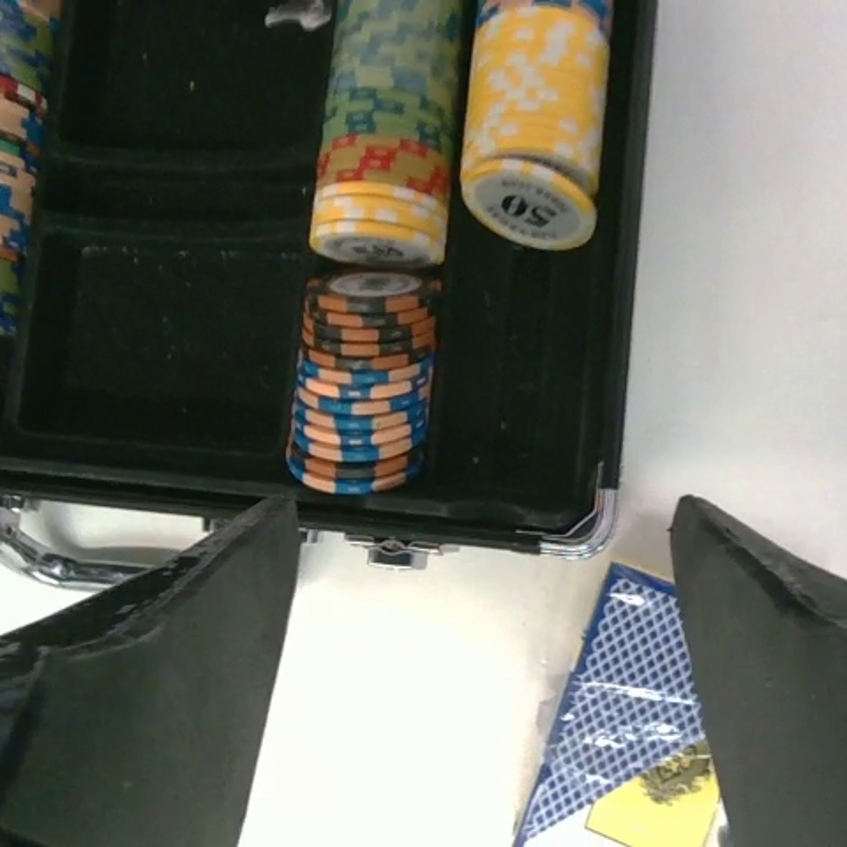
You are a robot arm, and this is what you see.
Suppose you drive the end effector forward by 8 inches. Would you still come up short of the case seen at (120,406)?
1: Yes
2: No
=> 2
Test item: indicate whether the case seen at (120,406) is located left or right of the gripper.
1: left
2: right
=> 1
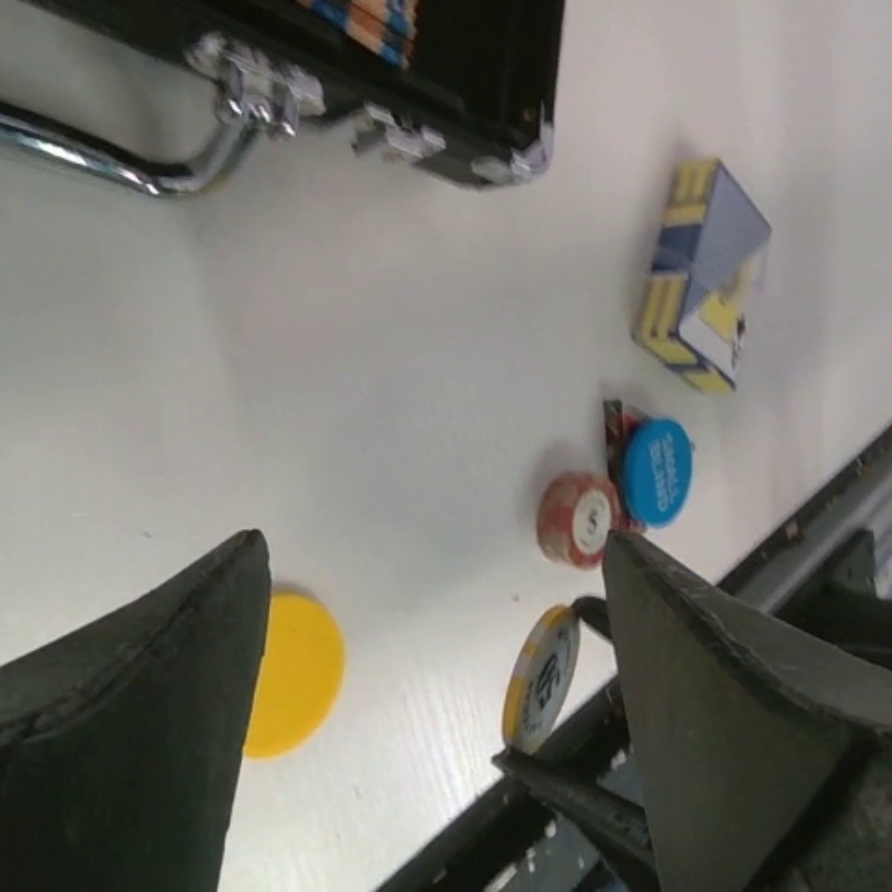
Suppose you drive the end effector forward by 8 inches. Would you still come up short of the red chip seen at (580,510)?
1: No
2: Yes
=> 1
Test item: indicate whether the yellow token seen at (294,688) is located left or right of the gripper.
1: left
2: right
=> 1
